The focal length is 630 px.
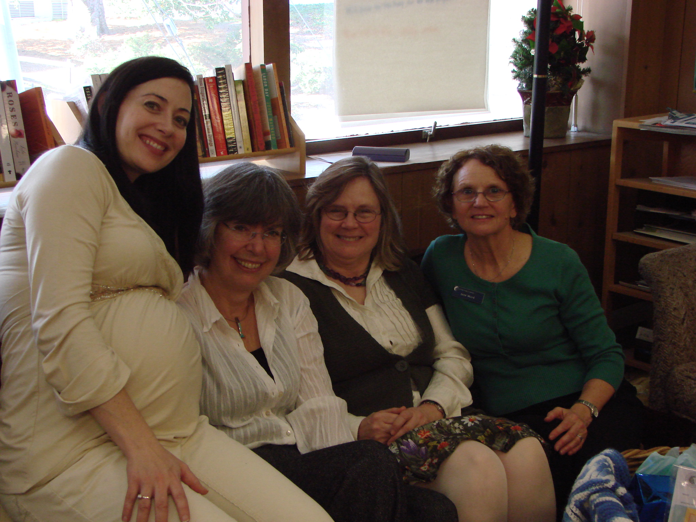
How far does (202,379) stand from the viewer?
1.42 m

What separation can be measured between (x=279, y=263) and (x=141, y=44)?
1.11 meters

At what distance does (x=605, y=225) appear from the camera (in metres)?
3.04

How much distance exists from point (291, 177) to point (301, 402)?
834mm

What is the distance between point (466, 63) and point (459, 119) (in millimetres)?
269

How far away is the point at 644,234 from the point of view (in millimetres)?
2688

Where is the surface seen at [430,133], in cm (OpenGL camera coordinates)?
(38, 59, -291)

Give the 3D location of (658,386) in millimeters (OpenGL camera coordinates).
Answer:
(956, -386, -1935)

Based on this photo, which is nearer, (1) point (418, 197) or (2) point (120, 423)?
(2) point (120, 423)

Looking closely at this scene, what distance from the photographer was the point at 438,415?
1.66 metres

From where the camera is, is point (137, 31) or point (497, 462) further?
point (137, 31)

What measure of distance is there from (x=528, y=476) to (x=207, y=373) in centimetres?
80

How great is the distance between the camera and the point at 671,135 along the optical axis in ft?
8.82

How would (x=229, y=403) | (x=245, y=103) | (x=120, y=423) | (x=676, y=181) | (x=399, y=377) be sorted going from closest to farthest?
(x=120, y=423) → (x=229, y=403) → (x=399, y=377) → (x=245, y=103) → (x=676, y=181)

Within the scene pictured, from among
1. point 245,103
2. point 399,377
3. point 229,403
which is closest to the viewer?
point 229,403

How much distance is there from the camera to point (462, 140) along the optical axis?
2998 millimetres

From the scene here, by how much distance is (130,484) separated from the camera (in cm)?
111

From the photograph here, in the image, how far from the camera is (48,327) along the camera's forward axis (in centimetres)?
111

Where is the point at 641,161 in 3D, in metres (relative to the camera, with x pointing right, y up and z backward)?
(1.41, 0.48, -3.03)

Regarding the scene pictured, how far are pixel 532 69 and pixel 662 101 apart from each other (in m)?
0.68

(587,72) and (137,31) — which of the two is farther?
(587,72)

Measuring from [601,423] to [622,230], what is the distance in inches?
65.8

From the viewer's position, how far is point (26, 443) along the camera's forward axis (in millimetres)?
1142
